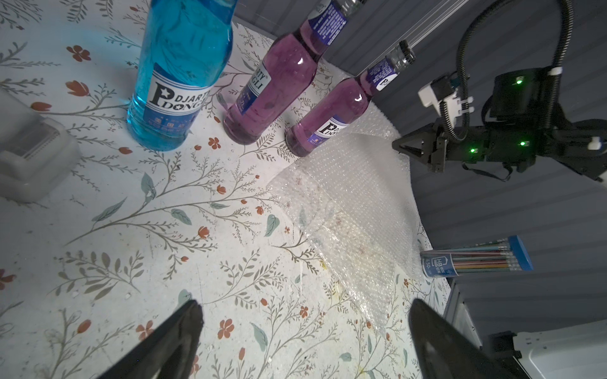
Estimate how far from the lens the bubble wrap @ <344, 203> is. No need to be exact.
approx. 424 millimetres
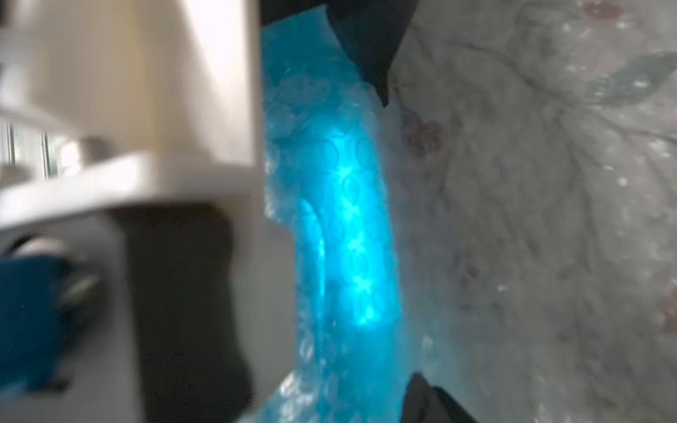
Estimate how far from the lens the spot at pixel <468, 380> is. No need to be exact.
approx. 162 millimetres
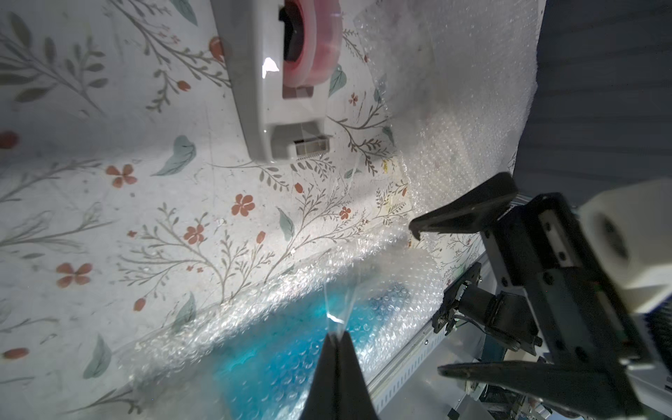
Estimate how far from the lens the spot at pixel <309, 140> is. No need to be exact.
approx. 150 millimetres
